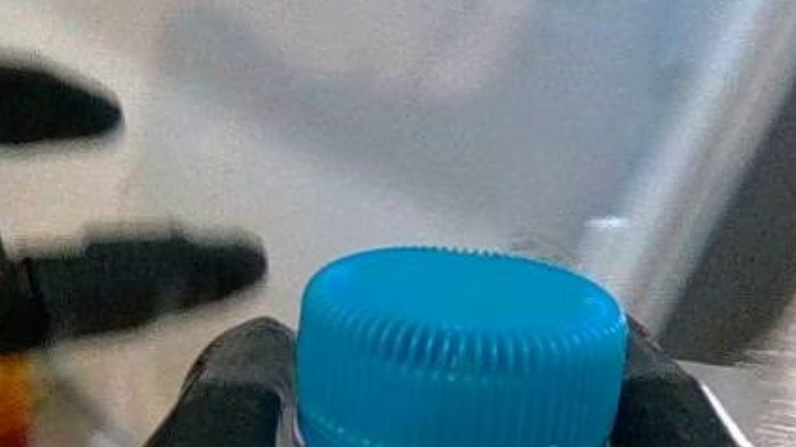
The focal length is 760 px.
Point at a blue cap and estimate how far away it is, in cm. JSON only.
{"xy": [461, 372], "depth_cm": 6.1}
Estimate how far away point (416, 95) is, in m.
0.27
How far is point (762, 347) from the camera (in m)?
0.21
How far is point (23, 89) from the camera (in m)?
0.20
